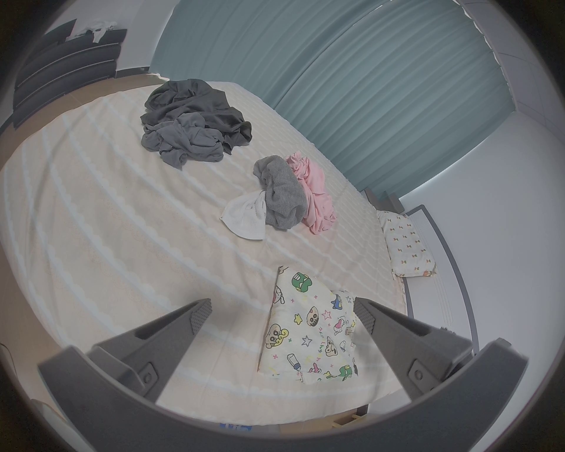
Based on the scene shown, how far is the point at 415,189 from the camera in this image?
1.390 m

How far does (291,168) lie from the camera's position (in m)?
0.407

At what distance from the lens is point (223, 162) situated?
1.330 feet

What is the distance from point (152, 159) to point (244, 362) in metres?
0.451

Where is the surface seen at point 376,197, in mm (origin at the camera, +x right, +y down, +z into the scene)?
(1148, -340, 1653)

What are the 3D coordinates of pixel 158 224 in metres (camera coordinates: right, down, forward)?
(-0.220, -0.003, 0.227)

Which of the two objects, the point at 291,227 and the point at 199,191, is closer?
the point at 199,191

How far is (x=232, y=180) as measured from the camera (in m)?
0.393

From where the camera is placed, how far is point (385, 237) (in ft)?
3.537

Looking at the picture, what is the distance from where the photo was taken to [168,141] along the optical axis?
26.1 centimetres

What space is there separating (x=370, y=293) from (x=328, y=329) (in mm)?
367

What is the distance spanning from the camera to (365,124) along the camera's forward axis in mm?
1132

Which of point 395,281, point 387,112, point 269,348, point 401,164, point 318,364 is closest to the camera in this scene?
point 269,348

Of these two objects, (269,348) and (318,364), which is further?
(318,364)

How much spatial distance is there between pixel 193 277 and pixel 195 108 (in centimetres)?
42.9

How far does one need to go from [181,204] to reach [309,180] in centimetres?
34.0

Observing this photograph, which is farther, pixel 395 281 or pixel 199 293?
pixel 395 281

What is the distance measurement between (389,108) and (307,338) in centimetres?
170.7

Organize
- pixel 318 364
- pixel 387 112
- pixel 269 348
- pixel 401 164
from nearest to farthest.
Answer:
pixel 269 348 → pixel 318 364 → pixel 387 112 → pixel 401 164

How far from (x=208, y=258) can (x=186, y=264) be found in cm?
4.1

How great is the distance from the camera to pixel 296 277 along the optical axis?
1.090 feet

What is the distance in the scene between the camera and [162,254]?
0.212m

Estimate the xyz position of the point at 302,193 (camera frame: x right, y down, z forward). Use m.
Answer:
(0.052, -0.080, 0.374)
